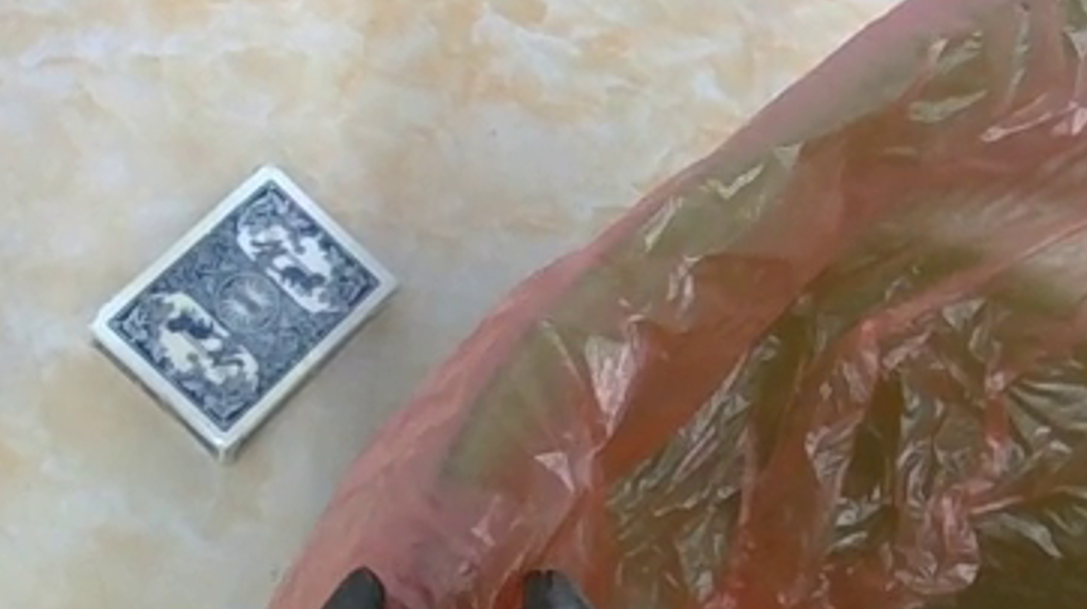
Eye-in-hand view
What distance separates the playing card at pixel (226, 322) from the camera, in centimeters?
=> About 44.9 cm from the camera.
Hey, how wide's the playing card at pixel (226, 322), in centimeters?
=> Somewhere near 8.9 cm.
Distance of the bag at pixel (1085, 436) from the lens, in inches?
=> 10.9 in or so.
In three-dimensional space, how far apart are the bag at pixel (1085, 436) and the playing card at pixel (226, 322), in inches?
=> It's about 10.9 in.
